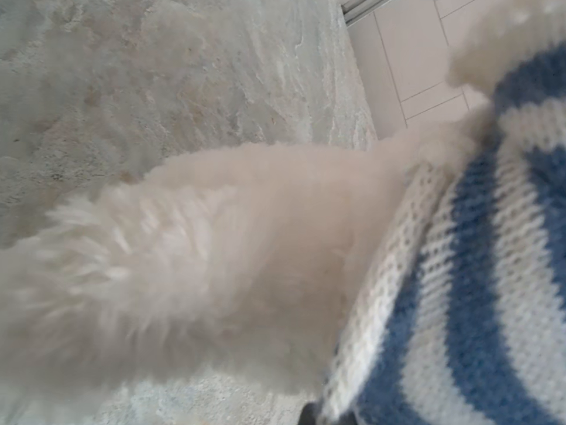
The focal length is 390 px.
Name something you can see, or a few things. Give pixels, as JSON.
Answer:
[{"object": "furry limb", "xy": [147, 279]}]

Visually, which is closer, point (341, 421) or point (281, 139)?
point (341, 421)

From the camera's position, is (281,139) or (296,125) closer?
(281,139)

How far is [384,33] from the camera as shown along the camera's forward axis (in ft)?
2.654

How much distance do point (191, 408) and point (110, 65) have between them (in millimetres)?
251

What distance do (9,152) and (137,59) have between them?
133 mm

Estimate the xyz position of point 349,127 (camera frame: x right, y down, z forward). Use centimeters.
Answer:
(11.3, -13.3, 64.7)

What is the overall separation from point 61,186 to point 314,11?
541 mm

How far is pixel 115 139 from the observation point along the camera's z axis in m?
0.307

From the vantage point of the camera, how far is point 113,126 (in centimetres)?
31.0

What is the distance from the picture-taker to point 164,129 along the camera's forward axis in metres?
0.346

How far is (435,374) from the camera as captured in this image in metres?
0.085

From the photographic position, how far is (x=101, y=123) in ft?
0.990

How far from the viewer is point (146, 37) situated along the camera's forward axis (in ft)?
1.174

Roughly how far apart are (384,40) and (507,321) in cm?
83.7

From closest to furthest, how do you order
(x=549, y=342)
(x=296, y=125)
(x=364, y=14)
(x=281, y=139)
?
(x=549, y=342)
(x=281, y=139)
(x=296, y=125)
(x=364, y=14)

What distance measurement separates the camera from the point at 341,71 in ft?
2.272

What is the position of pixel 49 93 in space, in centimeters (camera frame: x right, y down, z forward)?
(-15.4, -7.5, 27.9)
